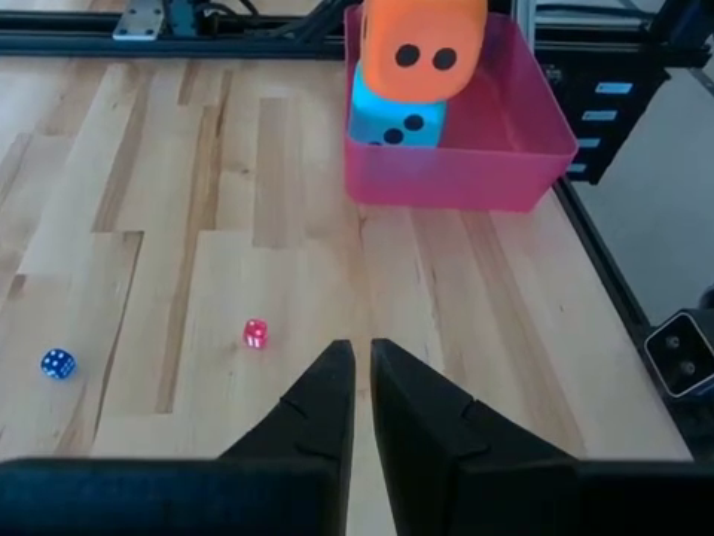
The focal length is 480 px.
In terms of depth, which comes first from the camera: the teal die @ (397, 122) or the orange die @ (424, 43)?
orange die
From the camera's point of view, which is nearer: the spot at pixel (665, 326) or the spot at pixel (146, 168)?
spot at pixel (665, 326)
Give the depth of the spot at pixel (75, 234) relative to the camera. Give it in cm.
36.9
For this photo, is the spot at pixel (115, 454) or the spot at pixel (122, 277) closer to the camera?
spot at pixel (115, 454)
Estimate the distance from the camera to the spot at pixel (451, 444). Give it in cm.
6.3
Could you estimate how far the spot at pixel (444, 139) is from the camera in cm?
49.6
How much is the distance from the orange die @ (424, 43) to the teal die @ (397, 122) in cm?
7.0
